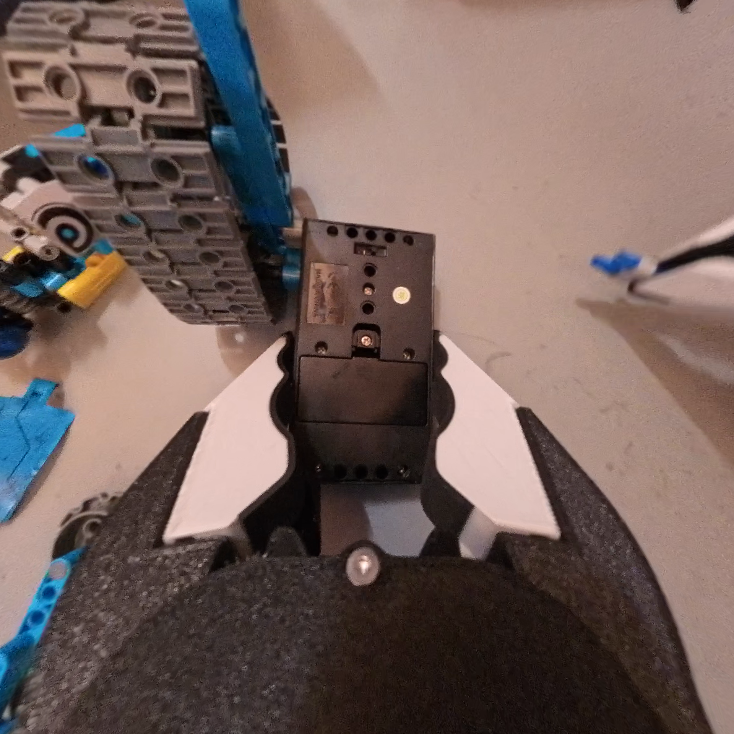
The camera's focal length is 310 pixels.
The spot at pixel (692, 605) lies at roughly 13 cm from the camera.
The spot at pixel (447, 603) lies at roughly 5 cm from the camera.
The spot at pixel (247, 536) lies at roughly 6 cm from the camera.
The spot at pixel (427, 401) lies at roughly 12 cm from the camera.
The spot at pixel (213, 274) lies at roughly 10 cm from the camera.
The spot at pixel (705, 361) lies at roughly 15 cm from the camera.
